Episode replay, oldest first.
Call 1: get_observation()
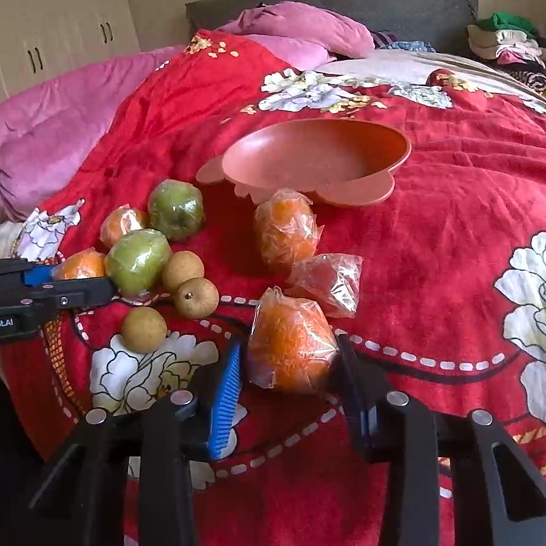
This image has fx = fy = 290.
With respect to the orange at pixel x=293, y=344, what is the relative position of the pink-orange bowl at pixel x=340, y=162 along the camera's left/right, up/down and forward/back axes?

right by 43 mm, up by 118 mm, forward by 132 mm

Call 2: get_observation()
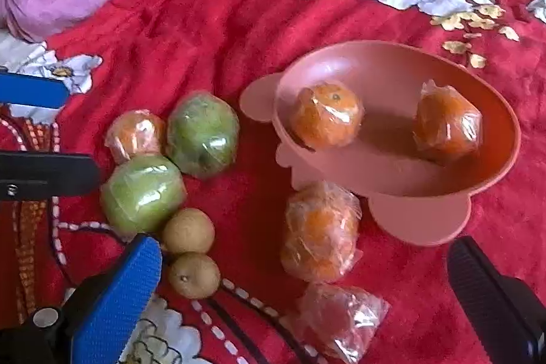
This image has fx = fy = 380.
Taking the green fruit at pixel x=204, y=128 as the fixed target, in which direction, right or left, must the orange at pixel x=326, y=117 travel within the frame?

left

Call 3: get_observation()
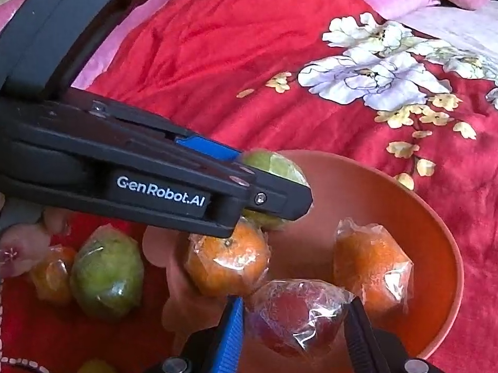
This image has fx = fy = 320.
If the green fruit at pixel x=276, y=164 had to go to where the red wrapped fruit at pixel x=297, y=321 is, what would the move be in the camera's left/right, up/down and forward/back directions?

right by 10 mm, down by 64 mm, back by 55 mm

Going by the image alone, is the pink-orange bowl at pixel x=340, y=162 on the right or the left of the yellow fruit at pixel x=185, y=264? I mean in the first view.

right

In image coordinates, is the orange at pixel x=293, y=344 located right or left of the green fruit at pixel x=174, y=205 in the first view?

right

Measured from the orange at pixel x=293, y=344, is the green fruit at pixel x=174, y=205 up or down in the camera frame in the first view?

up

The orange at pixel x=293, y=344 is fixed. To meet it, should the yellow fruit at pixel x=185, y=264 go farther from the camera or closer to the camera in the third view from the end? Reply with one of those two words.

closer

